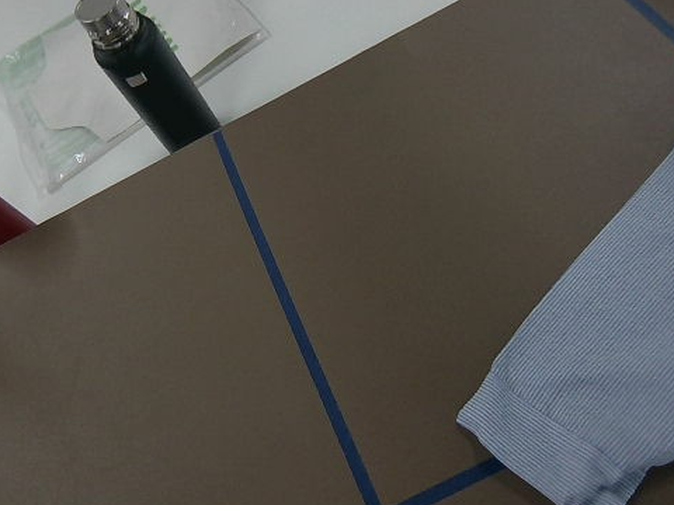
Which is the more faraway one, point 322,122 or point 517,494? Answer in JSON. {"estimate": "point 322,122"}
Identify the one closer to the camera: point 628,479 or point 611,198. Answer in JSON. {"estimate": "point 628,479"}
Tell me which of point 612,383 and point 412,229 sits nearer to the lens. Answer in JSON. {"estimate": "point 612,383"}
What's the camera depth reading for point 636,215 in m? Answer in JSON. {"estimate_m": 0.505}
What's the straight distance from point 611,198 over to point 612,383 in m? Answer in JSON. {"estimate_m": 0.148}
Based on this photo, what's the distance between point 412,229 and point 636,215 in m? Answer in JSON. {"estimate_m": 0.171}
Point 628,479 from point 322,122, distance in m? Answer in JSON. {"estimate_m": 0.389}
